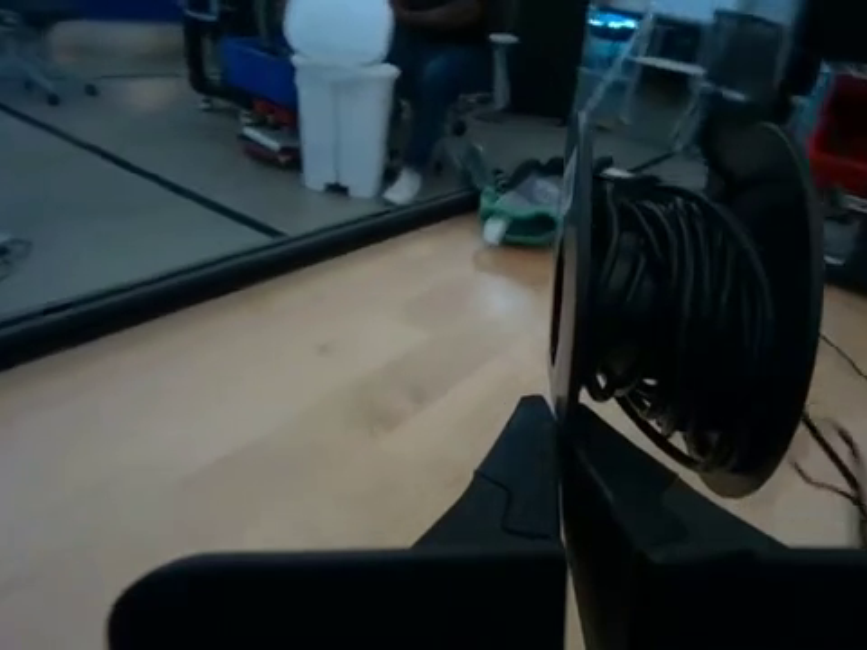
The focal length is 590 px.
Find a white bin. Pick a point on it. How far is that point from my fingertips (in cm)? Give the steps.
Where the fingertips would meet: pixel (563, 431), depth ≈ 11.0 cm
White bin: pixel (344, 92), depth ≈ 255.3 cm
Forward = object depth - fingertip depth = 255.3 - 11.0 = 244.3 cm
Right of the fingertips ≈ -73.5 cm
Down from the fingertips ≈ -105.7 cm
Distance = √(forward² + right² + down²) = √(244.3² + (-73.5)² + (-105.7)²) = 276.1 cm
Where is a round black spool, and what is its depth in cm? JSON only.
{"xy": [761, 186], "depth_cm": 11.6}
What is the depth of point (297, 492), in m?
0.250
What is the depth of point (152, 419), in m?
0.274
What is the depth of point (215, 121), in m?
3.554
